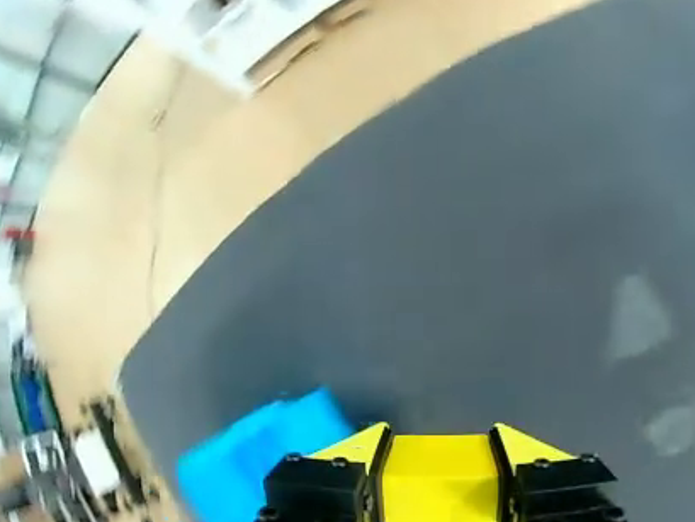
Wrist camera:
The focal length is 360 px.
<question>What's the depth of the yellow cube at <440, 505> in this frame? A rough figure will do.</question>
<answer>~8 centimetres</answer>
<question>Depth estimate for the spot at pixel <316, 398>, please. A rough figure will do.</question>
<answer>~27 centimetres</answer>
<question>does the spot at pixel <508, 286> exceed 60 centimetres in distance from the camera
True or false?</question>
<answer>false</answer>
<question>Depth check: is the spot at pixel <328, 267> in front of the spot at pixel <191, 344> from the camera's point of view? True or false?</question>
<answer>true</answer>
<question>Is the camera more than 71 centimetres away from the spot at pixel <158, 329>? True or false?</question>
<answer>false</answer>
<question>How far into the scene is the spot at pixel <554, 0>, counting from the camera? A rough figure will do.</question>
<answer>~91 centimetres</answer>
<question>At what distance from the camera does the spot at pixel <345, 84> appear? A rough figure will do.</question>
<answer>~118 centimetres</answer>
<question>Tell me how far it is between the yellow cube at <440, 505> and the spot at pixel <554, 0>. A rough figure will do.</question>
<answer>~151 centimetres</answer>
